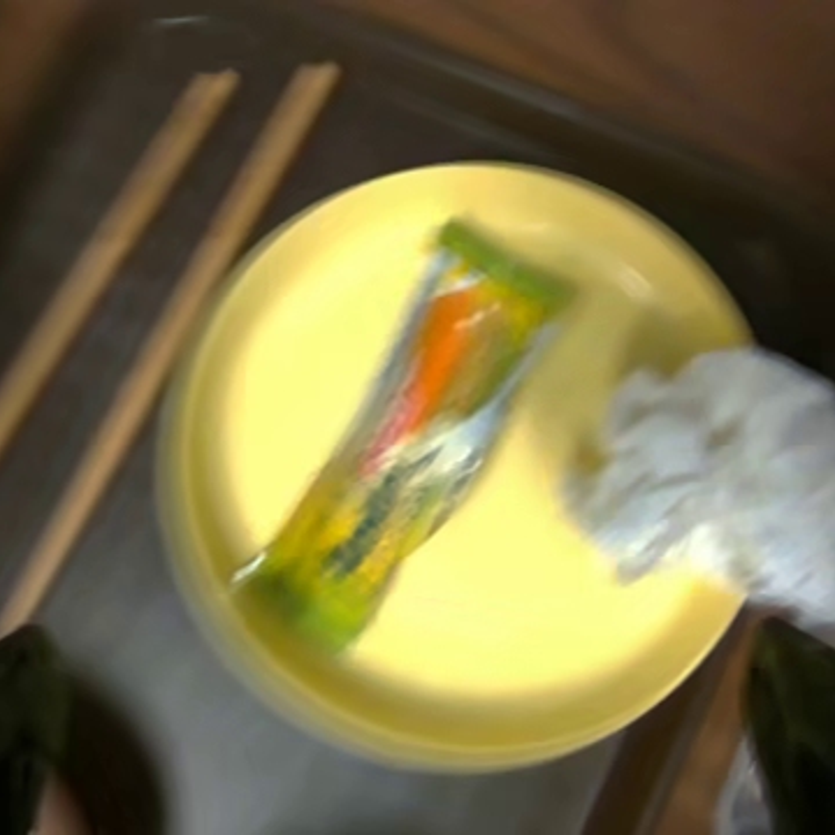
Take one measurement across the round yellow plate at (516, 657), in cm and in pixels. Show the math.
True span ≈ 19.0 cm
Edges: (442, 768), (458, 166)
Span in pixels = √((458 − 442)² + (768 − 166)²) = 602 px
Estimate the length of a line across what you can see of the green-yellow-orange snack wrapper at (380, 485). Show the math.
True span ≈ 14.1 cm
Edges: (296, 629), (514, 259)
Span in pixels = √((514 − 296)² + (629 − 259)²) = 429 px
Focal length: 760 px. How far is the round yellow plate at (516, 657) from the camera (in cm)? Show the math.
Distance = focal length × true span ÷ span in pixels = 760 × 19.0 ÷ 602 = 24.0 cm
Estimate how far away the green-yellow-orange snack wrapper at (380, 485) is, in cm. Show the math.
Distance = focal length × true span ÷ span in pixels = 760 × 14.1 ÷ 429 = 25.0 cm
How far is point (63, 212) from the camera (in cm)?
27.9
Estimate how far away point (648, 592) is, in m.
0.234
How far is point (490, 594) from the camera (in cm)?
24.2
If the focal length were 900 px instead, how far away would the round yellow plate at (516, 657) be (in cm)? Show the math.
Distance = focal length × true span ÷ span in pixels = 900 × 19.0 ÷ 602 = 28.4 cm
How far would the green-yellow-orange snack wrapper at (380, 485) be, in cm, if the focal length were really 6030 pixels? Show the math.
Distance = focal length × true span ÷ span in pixels = 6030 × 14.1 ÷ 429 = 198.2 cm
